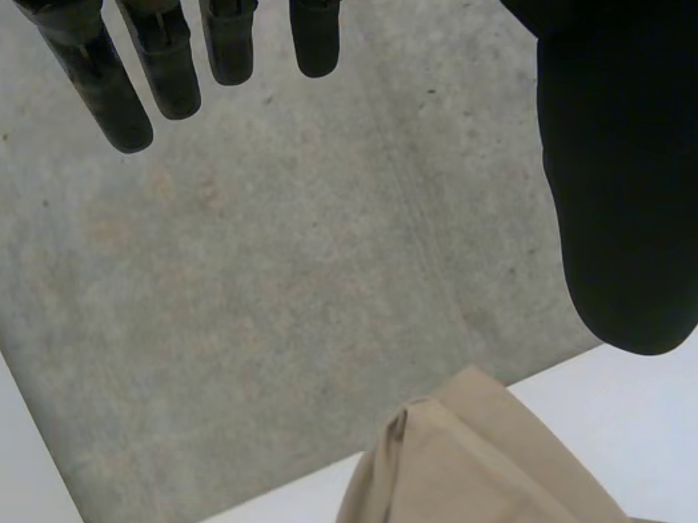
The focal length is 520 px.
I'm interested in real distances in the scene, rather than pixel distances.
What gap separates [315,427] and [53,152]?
49.7 centimetres

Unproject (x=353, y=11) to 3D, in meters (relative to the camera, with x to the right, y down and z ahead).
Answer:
(0.006, -0.328, 0.684)

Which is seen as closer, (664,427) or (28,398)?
(664,427)

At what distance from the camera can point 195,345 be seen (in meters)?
0.688

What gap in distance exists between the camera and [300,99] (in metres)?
0.683

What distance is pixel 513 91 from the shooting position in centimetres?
72.7

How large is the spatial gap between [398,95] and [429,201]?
0.149 meters

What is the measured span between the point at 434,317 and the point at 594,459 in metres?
0.271

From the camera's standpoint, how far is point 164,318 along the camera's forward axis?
679mm

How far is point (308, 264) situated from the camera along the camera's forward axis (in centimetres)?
70.2

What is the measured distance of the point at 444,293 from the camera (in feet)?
2.410

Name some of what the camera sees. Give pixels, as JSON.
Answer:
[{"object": "shorts", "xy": [490, 498]}]

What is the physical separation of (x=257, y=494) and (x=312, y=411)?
5.41 inches

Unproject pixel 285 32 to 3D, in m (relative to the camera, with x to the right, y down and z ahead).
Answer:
(-0.082, -0.296, 0.673)

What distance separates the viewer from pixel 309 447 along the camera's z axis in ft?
2.368

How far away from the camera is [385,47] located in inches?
27.35

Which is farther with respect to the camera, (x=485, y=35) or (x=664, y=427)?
(x=485, y=35)
